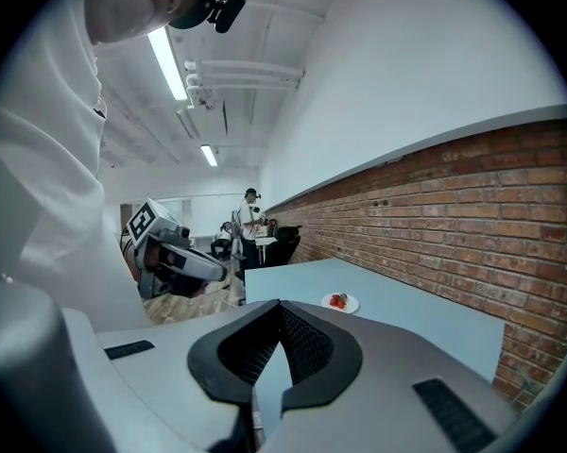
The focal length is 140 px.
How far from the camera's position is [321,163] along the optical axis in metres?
1.122

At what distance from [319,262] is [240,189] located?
160.33 inches

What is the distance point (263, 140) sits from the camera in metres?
3.049

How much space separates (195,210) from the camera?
4112mm

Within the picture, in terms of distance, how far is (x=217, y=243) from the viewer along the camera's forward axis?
373.1 centimetres

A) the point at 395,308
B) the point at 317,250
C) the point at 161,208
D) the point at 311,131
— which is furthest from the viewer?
the point at 317,250

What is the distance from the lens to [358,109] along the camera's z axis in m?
0.660

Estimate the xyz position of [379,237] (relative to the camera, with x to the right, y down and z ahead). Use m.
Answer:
(0.584, 0.064, 0.781)

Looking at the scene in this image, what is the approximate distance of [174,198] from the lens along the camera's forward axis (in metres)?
3.909

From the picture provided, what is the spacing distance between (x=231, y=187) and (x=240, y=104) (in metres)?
2.808

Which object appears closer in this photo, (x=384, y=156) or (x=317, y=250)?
(x=384, y=156)

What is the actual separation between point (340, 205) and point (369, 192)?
0.312 m

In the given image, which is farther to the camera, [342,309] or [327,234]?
[327,234]

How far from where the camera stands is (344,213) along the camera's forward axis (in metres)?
1.088

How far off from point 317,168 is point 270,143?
2216 millimetres

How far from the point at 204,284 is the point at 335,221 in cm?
115.6

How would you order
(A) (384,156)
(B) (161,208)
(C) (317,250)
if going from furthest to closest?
(C) (317,250) > (A) (384,156) > (B) (161,208)

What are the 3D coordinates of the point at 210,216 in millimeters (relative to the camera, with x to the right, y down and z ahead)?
(-2325, -324, 4247)

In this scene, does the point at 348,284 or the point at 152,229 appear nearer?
the point at 152,229

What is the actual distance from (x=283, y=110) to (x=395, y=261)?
2493 millimetres

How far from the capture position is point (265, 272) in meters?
0.968

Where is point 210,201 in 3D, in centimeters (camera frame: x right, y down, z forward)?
(-233.3, -81.0, 424.2)

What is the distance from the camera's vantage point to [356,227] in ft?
3.176
